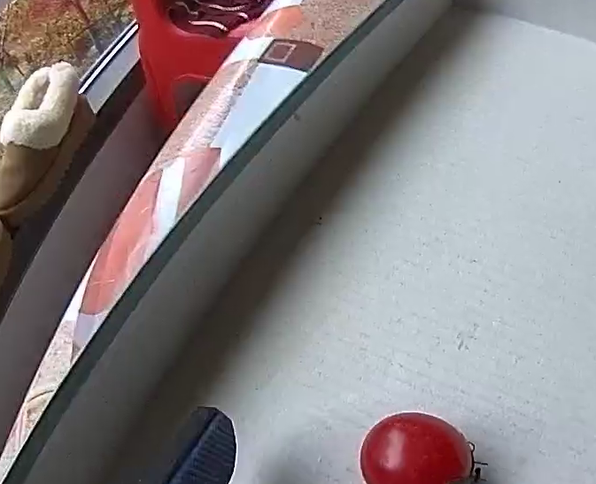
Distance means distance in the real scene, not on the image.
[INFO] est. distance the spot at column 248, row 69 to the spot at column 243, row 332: 0.13 m
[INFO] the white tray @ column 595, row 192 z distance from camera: 0.17 m
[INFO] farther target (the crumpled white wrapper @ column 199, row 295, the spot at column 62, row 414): Crumpled white wrapper not found
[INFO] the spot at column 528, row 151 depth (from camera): 0.18 m
